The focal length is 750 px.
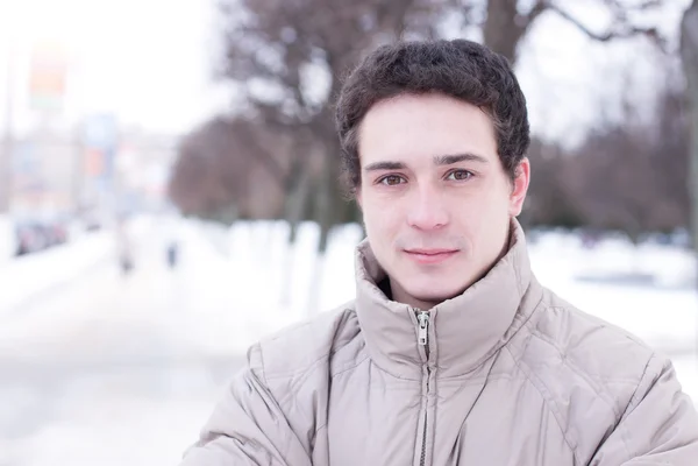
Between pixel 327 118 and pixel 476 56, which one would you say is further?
pixel 327 118

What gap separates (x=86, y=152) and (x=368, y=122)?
14.0 m

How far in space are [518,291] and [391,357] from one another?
33 cm

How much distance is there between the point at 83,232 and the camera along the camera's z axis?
3744 centimetres

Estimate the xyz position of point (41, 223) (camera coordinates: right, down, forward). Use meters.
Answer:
(-11.87, -0.38, 28.78)

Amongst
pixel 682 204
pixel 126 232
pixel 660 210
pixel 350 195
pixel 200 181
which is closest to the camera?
pixel 350 195

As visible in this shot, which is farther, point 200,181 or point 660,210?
point 200,181

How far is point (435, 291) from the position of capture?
67.1 inches

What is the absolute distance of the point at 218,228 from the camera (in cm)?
5225

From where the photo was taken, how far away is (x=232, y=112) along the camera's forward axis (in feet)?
56.4

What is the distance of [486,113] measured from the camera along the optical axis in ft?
5.61

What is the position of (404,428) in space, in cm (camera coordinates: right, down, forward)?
(12, 43, 166)

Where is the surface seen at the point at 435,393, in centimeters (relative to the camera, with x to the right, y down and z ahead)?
(19, 36, 167)

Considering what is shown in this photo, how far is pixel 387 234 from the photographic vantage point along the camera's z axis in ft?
5.77

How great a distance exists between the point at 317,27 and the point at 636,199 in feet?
69.9

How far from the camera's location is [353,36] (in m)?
10.4

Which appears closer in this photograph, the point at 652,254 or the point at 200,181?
the point at 652,254

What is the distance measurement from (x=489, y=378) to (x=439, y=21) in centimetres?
825

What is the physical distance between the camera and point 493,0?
6.30 meters

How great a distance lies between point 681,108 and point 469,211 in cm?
2052

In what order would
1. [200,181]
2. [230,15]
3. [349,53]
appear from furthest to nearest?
[200,181]
[230,15]
[349,53]

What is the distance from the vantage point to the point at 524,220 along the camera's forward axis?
3309 centimetres

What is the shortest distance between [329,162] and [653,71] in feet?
44.1
